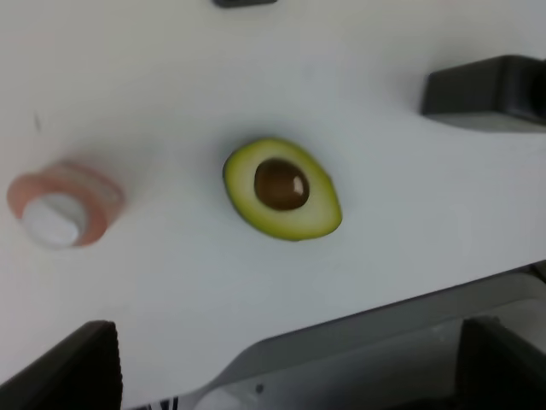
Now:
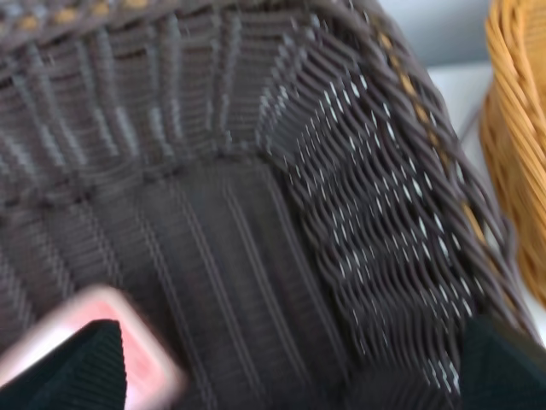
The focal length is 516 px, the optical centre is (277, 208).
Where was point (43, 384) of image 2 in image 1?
on the gripper
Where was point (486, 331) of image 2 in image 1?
on the gripper
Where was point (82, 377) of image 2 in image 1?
on the gripper
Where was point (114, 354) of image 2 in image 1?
on the gripper
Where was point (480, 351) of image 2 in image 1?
on the gripper
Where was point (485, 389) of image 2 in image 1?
on the gripper
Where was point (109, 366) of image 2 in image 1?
on the gripper
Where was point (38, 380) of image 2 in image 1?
on the gripper
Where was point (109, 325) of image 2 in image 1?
on the gripper
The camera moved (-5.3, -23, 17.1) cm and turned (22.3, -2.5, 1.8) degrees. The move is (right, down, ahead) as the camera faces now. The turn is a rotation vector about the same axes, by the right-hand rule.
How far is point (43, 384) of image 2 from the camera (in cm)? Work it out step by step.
Same point in image 1: it moves with the camera, so can't triangulate
Depth ≈ 9.0 cm
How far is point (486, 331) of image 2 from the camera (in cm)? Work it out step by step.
Same point in image 1: it moves with the camera, so can't triangulate
Depth ≈ 10.8 cm
